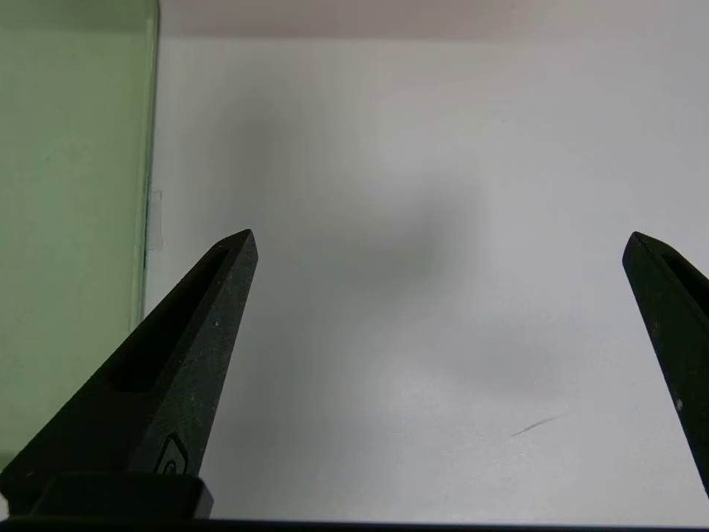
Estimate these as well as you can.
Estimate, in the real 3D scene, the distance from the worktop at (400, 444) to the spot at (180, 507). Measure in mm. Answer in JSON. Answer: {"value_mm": 199}
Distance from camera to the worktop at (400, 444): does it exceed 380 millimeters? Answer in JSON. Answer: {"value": false}
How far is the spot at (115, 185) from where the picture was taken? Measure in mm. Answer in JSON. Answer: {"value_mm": 260}
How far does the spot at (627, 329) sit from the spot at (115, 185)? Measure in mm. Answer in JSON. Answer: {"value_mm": 278}
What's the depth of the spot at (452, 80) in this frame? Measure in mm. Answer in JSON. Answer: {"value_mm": 258}
